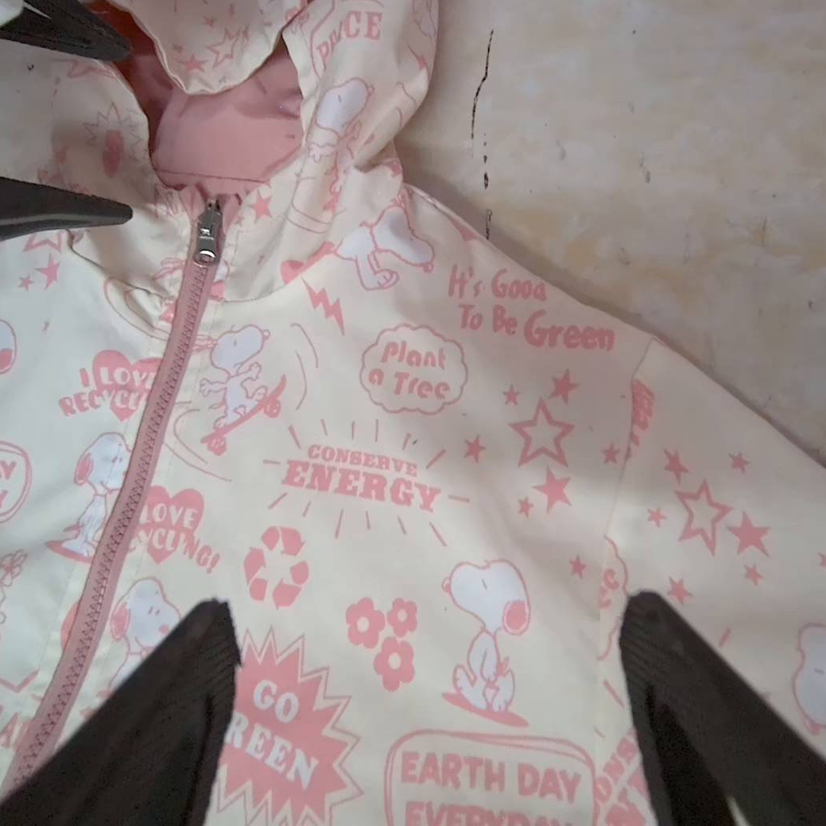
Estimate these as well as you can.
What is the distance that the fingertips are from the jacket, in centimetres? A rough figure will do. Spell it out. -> Seventeen centimetres.
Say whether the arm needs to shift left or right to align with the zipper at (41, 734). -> Left.
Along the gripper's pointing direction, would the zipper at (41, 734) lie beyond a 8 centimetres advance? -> No.
